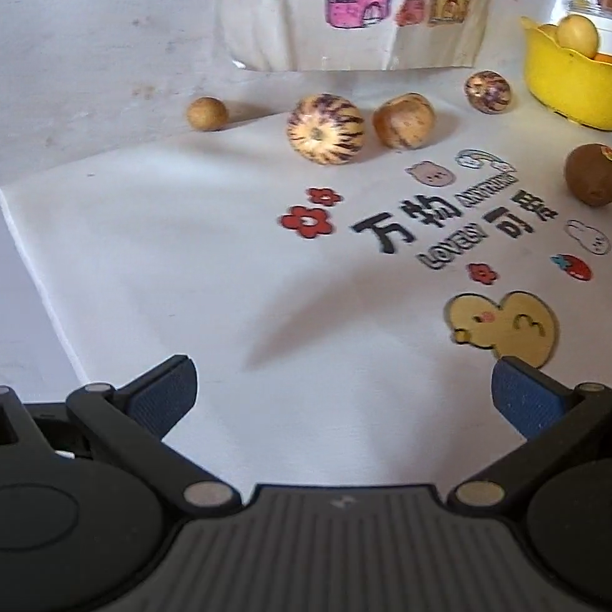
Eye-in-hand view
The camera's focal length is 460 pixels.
Q: Always grabbing the rightmost remaining item in view, which of the small round fruit near (206, 114) or the tan striped fruit near (324, 123) gets picked second?
1: the tan striped fruit 2: the small round fruit
A: 2
Q: Moving sideways, through which edge could the yellow bowl near (597, 95) leave the frame after the shorter trip: left or right?
1: left 2: right
A: 2
Q: Would the yellow bowl near (597, 95) survive a crop that discards the left half of the image?
1: no 2: yes
A: 2
Q: If the arm reached for the image centre instead of the small round fruit near (206, 114), which way would it need to shift to reach the small round fruit near (206, 114), right or left?
1: right 2: left
A: 2
